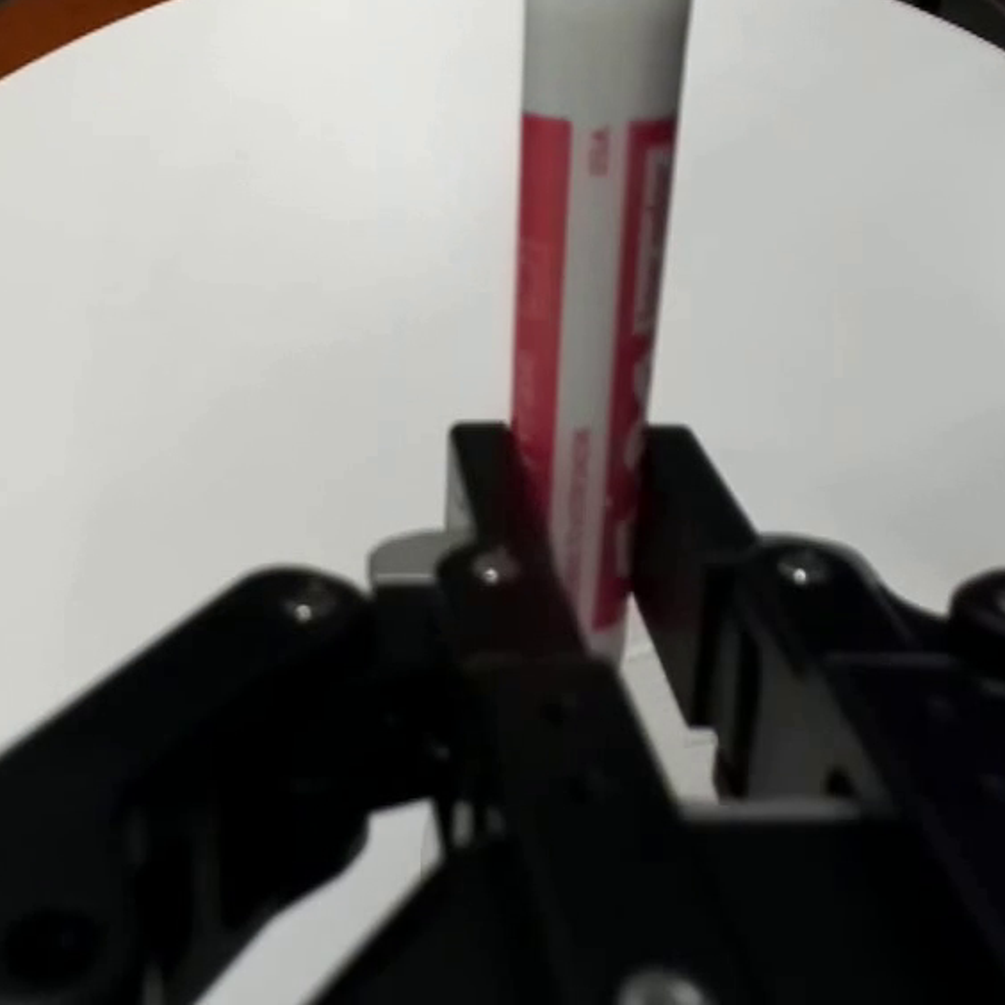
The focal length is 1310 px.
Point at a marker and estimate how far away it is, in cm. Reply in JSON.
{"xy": [599, 241], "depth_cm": 14.6}
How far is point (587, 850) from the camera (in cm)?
8.2
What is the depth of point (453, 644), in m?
0.12
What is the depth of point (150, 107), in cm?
52.5
